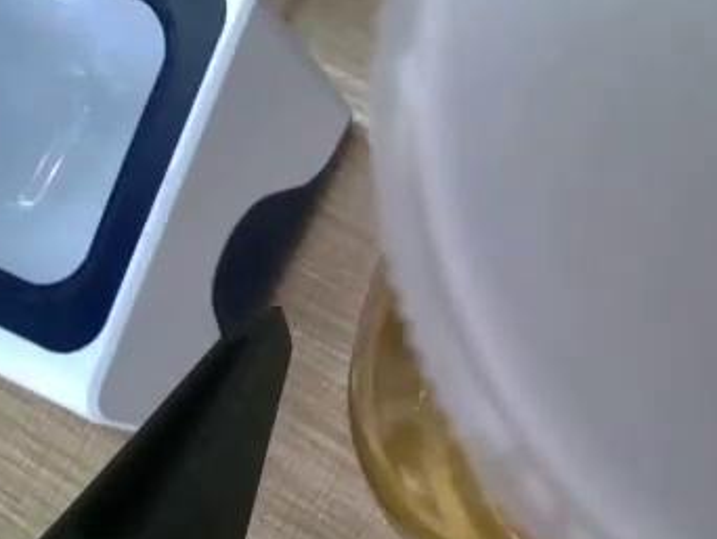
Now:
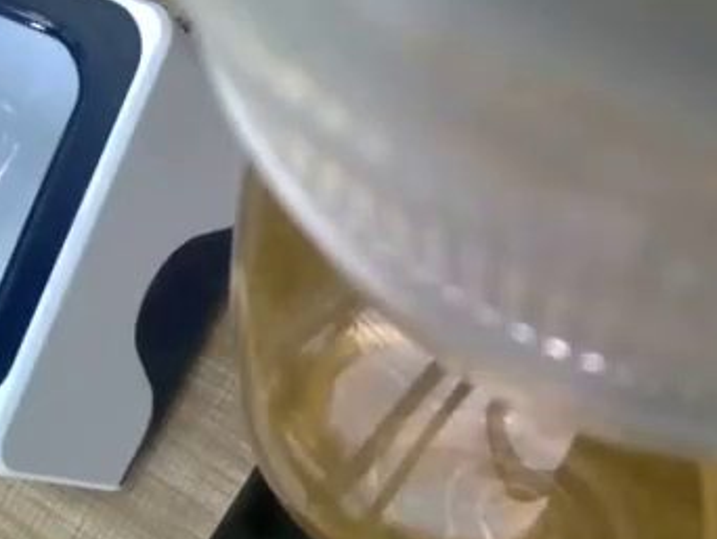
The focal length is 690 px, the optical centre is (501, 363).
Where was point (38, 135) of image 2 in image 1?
[124, 93]
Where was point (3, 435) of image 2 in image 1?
[99, 384]
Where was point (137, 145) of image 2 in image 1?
[220, 102]
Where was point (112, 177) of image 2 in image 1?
[198, 133]
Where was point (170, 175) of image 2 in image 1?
[247, 132]
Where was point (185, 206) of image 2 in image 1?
[259, 163]
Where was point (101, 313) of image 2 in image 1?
[185, 268]
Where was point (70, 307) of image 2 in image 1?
[159, 261]
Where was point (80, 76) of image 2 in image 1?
[164, 34]
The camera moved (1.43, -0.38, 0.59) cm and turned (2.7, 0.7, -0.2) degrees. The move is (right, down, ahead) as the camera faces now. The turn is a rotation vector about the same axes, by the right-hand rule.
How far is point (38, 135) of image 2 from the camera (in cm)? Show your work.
Match in image 1: (124, 93)
Lens distortion: small
Corrected for the turn = (124, 93) rotated by (-2.7, -0.7, 0.2) degrees = (120, 127)
Parallax in x = 120 - 38 = 82 px
Pixels from centre = 120 - 501 = -381 px
Depth = (focal length · move right - pixels from centre · move ahead) / parallax = (690 · 1.43 - (-381) · 0.59) / 82 = (986.7 - (-224.79)) / 82 = 1211.49 / 82 = 14.8 cm
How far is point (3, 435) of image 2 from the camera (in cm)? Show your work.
Match in image 1: (99, 384)
Lens distortion: small
Corrected for the turn = (99, 384) rotated by (-2.7, -0.7, 0.2) degrees = (86, 415)
Parallax in x = 86 - 3 = 83 px
Pixels from centre = 86 - 501 = -415 px
Depth = (focal length · move right - pixels from centre · move ahead) / parallax = (690 · 1.43 - (-415) · 0.59) / 83 = (986.7 - (-244.85)) / 83 = 1231.55 / 83 = 14.8 cm
